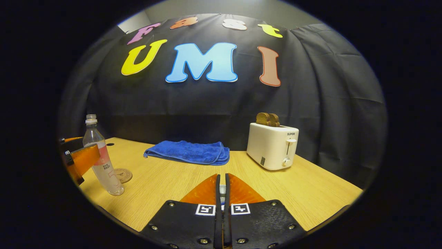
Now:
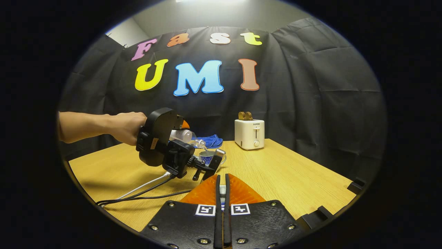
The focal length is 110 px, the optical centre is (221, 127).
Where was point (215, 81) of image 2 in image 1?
[227, 67]
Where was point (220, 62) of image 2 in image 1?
[234, 46]
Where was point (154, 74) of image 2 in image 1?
[146, 55]
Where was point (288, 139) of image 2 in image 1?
[309, 152]
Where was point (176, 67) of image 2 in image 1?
[176, 47]
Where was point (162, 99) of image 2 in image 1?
[150, 85]
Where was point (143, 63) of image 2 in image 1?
[137, 45]
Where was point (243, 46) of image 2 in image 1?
[262, 35]
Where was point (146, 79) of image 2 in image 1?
[135, 62]
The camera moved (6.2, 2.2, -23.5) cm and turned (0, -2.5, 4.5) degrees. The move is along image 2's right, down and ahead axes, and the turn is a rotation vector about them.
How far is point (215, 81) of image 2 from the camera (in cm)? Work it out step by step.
Match in image 1: (227, 67)
Lens distortion: too large to triangulate
Estimated depth ≈ 71.7 cm
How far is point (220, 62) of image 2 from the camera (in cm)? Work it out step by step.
Match in image 1: (234, 46)
Lens distortion: too large to triangulate
Estimated depth ≈ 70.6 cm
